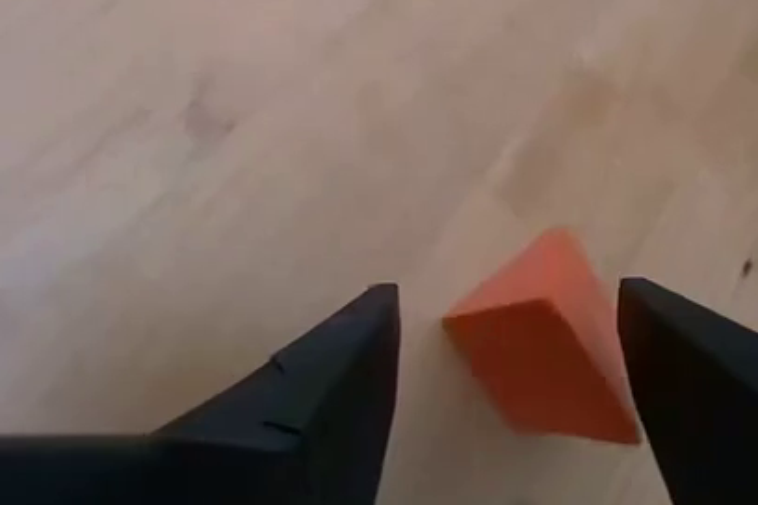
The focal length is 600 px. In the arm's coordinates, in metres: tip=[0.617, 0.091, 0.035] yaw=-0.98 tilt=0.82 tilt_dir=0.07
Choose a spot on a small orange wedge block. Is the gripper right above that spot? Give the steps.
Small orange wedge block: at (539, 359)
Spot straight below the gripper: (502, 317)
Error right in the image ≈ 0.008 m
Error up in the image ≈ -0.006 m
Image right, in the arm's axes = (cos(yaw), sin(yaw)) = (cos(-0.98), sin(-0.98)) = (0.557, -0.830)
Image up, in the arm's axes = (-sin(yaw), cos(yaw)) = (0.830, 0.557)
Move = error right × image right + error up × image up = 0.008 × (0.557, -0.830) + (-0.006) × (0.830, 0.557) = (-0.001, -0.010) m
Goal = tip + move = (0.617, 0.091) + (-0.001, -0.010) = (0.616, 0.081) m
Distance to move = √((-0.001)² + (-0.010)²) = 0.010 m
Lined up (within 0.02 m)? 0.010 < 0.02, so yes
